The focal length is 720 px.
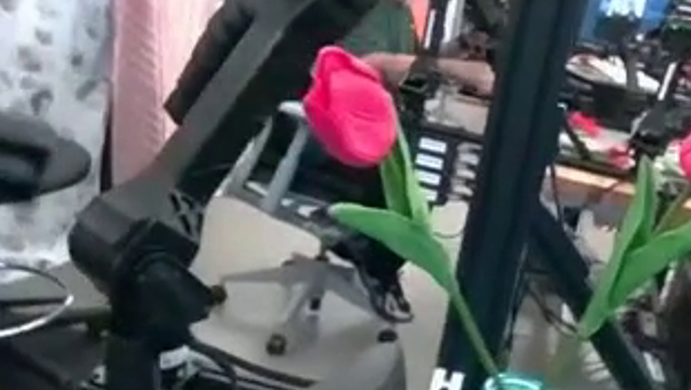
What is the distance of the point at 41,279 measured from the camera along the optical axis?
2.628m

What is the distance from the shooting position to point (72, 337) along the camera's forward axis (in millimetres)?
2370

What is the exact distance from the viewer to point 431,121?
1975 millimetres

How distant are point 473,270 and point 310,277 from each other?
90.50 inches

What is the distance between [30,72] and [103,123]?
45.8 centimetres

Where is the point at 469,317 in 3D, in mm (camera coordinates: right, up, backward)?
(77, -76, -440)

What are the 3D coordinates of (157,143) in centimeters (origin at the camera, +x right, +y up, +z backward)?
(-74.4, 20.2, -318.0)

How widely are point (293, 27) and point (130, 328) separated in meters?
0.252

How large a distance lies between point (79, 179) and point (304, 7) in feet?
5.584

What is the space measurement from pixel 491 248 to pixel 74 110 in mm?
2753

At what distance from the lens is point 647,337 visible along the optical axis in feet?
7.366

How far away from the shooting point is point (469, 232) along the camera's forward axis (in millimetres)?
469

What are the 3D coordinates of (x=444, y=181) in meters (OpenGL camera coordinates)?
(0.278, 0.037, -1.992)

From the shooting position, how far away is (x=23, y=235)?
9.339 ft

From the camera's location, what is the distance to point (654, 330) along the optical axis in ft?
7.491

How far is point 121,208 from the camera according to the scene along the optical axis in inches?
21.73

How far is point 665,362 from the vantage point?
2061 mm
